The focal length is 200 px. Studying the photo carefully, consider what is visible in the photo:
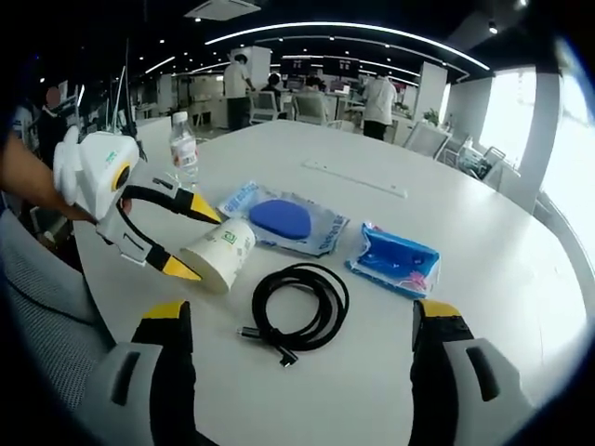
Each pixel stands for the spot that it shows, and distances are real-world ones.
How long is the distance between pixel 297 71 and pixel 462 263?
146.27 inches

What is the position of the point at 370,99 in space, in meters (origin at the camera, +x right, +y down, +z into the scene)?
(0.941, -1.608, 2.178)

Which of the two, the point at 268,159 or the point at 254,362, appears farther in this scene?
the point at 268,159

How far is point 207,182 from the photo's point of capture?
42.5 centimetres

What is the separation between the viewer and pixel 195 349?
153 mm

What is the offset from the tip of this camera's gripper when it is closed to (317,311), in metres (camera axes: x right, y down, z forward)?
(0.008, 0.048, 0.076)

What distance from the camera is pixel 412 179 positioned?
1.802 feet

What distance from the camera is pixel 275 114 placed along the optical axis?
103.07 inches

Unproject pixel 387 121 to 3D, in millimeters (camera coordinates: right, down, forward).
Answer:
(1171, -1327, 2241)

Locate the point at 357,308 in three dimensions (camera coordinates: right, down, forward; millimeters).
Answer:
(69, 108, 216)

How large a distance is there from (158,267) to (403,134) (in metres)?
3.167

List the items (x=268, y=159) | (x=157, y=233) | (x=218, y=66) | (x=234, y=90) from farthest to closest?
(x=218, y=66) > (x=234, y=90) > (x=268, y=159) > (x=157, y=233)

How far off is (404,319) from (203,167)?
56.4 centimetres

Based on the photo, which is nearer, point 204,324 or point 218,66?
point 204,324

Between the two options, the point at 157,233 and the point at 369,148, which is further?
the point at 369,148

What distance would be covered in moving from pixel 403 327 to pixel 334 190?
316 millimetres

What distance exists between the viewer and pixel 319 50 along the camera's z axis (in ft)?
13.329

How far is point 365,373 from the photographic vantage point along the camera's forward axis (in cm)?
15.0

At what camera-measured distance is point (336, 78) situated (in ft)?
8.507

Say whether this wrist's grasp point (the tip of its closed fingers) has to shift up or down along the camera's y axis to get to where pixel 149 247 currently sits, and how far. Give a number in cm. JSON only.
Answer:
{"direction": "up", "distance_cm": 2.8}

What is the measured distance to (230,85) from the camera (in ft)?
9.191

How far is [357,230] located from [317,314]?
0.580 ft

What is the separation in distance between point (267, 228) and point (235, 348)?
0.187 meters

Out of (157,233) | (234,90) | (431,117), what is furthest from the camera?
(234,90)

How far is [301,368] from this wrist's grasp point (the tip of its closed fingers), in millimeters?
97

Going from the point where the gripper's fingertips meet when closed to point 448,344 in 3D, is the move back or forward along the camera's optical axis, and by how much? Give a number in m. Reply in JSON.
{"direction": "back", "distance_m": 0.076}

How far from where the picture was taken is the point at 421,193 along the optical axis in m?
0.478
